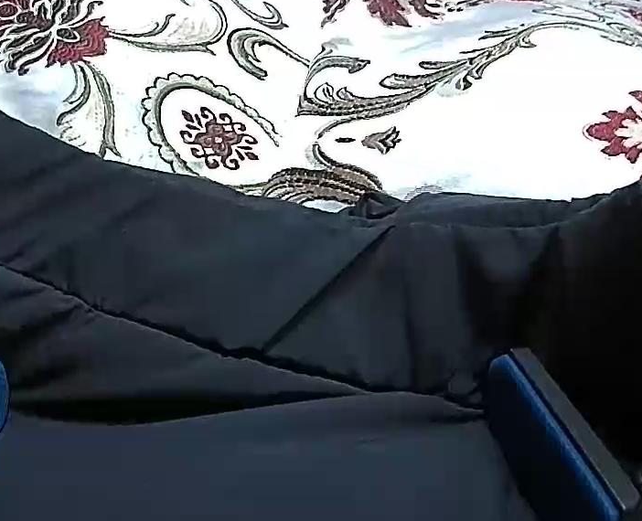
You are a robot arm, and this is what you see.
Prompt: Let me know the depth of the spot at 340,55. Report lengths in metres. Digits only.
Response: 0.284

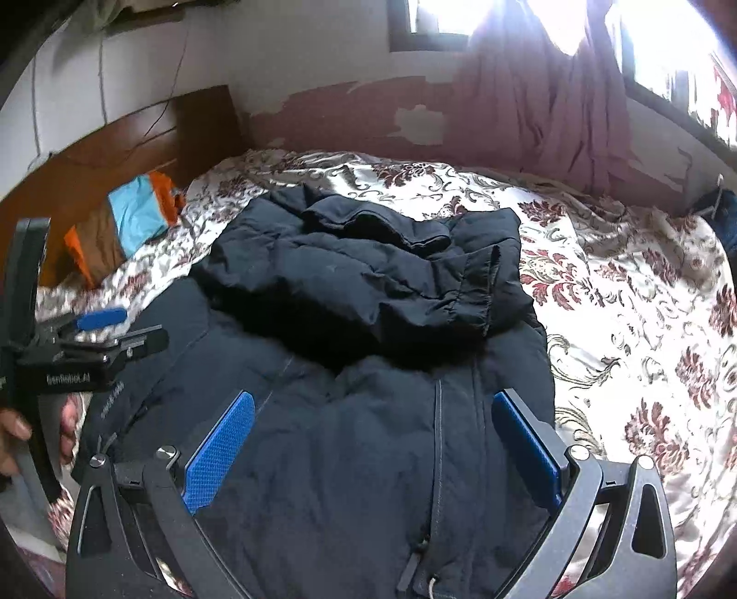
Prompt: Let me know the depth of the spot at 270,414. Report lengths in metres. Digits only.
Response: 0.259

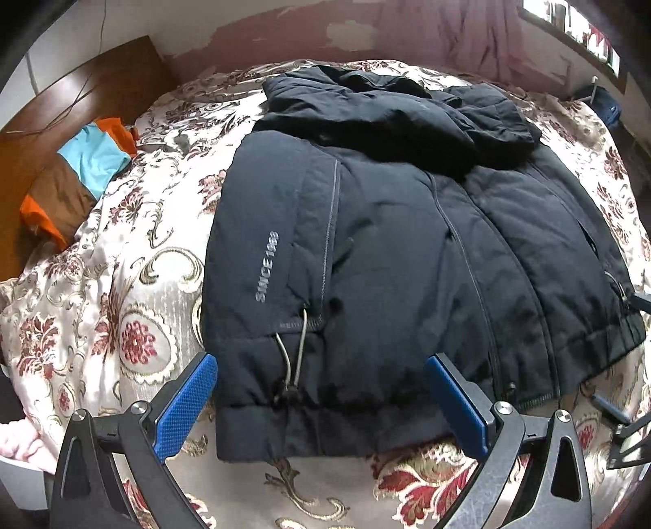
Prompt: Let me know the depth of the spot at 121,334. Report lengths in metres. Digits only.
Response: 0.171

